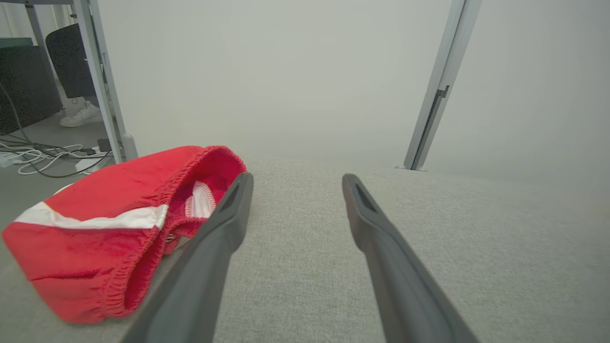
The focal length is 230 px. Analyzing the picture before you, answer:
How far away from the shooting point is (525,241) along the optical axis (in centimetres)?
28.6

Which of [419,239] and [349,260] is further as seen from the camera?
[419,239]

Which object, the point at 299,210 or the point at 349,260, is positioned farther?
the point at 299,210

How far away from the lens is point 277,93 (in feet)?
2.33

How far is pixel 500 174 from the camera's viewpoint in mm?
741

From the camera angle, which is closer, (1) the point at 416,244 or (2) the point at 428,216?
(1) the point at 416,244

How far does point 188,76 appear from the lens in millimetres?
714

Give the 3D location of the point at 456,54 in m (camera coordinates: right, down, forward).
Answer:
(0.406, -0.298, 0.610)

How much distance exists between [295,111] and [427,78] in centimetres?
38.8

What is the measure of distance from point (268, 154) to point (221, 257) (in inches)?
28.91

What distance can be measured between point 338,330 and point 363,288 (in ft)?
0.15

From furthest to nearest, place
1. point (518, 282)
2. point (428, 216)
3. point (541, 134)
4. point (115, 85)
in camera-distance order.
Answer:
point (115, 85)
point (541, 134)
point (428, 216)
point (518, 282)

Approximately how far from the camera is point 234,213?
0.265 feet

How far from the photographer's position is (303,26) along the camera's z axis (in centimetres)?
62.0

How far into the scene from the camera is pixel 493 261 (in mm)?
254

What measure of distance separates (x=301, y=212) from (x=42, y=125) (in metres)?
2.19

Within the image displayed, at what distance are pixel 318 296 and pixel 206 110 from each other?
0.71 metres

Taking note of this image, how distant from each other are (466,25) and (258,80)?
0.57 metres

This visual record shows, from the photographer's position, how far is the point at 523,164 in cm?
71.9

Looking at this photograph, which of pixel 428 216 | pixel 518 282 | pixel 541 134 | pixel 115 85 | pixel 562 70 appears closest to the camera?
pixel 518 282

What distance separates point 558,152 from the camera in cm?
68.7

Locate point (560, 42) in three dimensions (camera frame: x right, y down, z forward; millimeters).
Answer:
(664, -322, 561)

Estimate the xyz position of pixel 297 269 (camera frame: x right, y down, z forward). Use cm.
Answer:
(-0.7, 10.4, 23.4)
